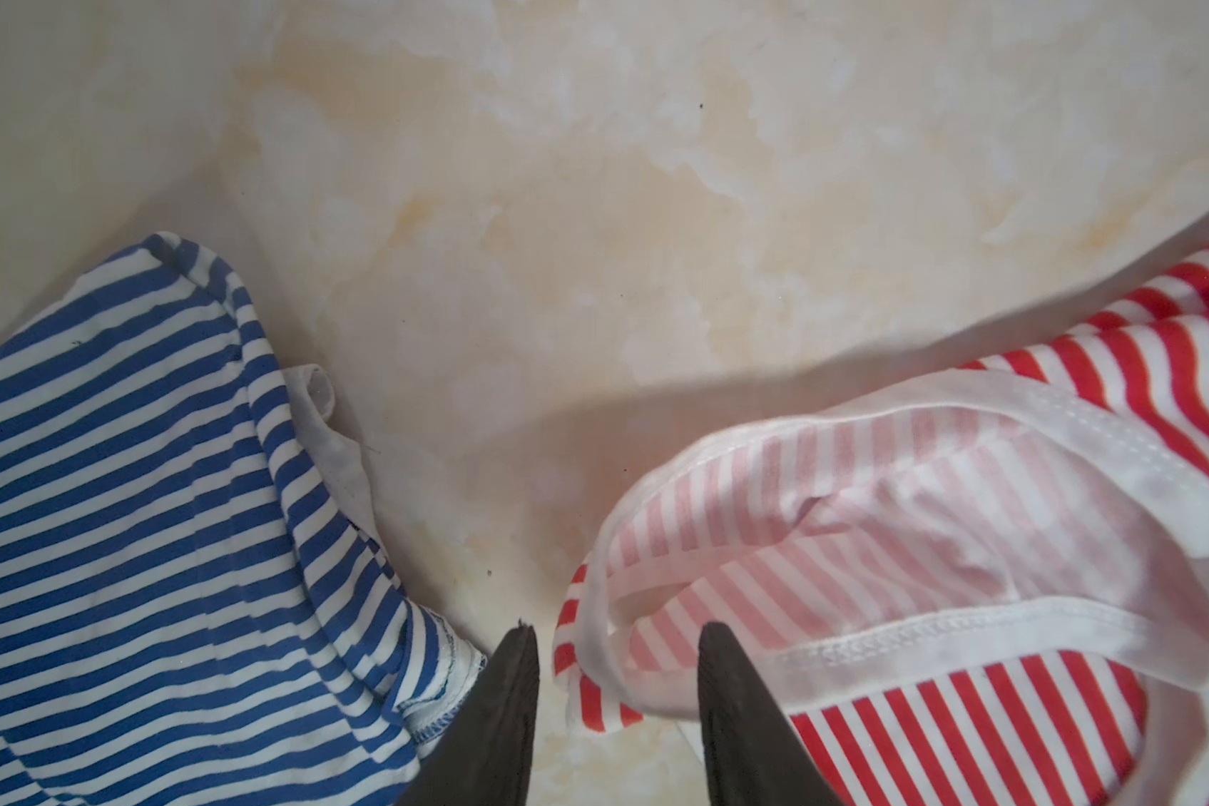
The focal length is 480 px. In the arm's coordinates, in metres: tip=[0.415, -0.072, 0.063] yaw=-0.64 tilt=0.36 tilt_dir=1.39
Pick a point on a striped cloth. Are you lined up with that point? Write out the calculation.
Striped cloth: pixel (184, 661)
Where the gripper would land: (633, 542)
Offset right in the image ≈ -0.134 m
Offset up in the image ≈ -0.033 m
Image right, in the arm's axes = (cos(yaw), sin(yaw)) = (cos(-0.64), sin(-0.64)) = (0.802, -0.597)
Image up, in the arm's axes = (-sin(yaw), cos(yaw)) = (0.597, 0.802)
Move = offset right × image right + offset up × image up = -0.134 × (0.802, -0.597) + (-0.033) × (0.597, 0.802) = (-0.127, 0.054) m
New position = tip + move = (0.415, -0.072) + (-0.127, 0.054) = (0.288, -0.018) m
Distance to move = √((-0.127)² + 0.054²) = 0.138 m
Lined up (within 0.02 m)? 0.138 ≥ 0.02, so no
